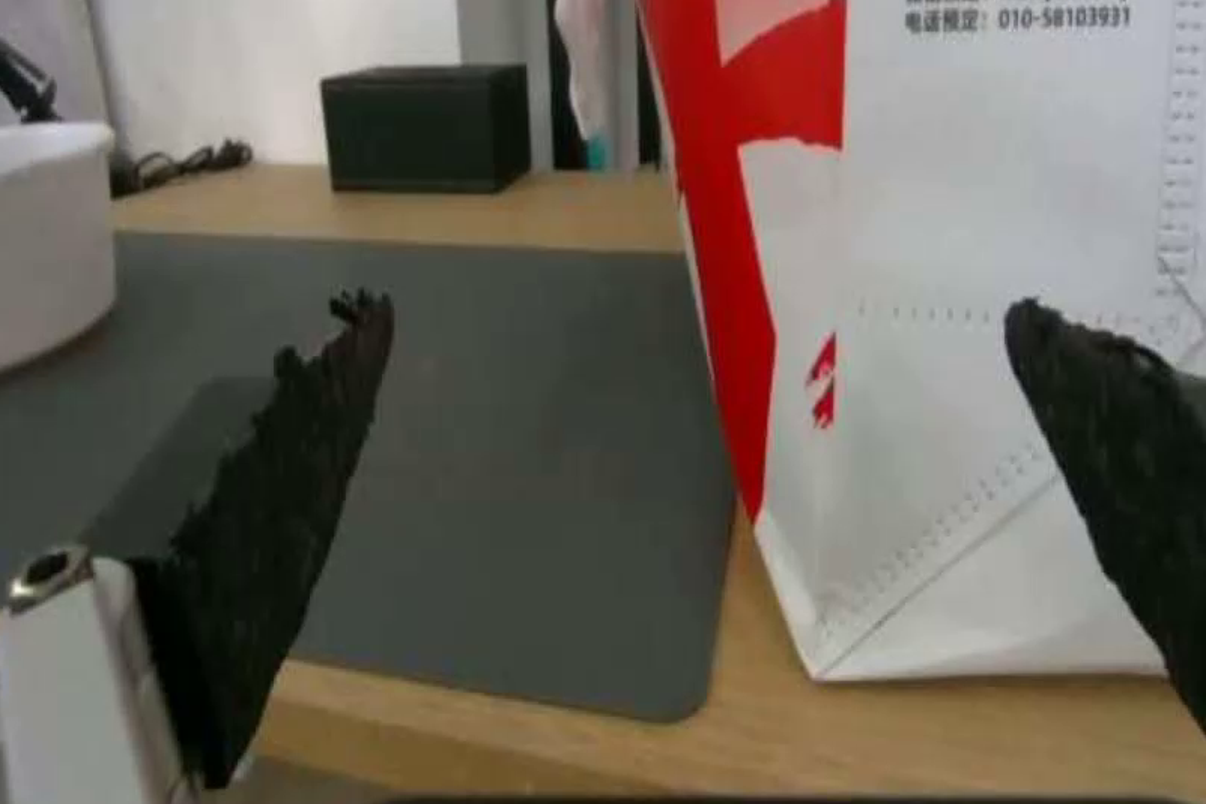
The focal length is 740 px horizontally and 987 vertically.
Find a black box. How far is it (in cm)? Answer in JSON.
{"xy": [406, 129], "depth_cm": 79.4}
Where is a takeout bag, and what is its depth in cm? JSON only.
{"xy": [1003, 39], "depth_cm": 21.1}
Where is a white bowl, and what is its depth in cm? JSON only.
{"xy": [11, 202], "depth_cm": 42.4}
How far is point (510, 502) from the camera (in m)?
0.359
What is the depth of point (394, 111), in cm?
79.1
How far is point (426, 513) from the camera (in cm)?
35.4
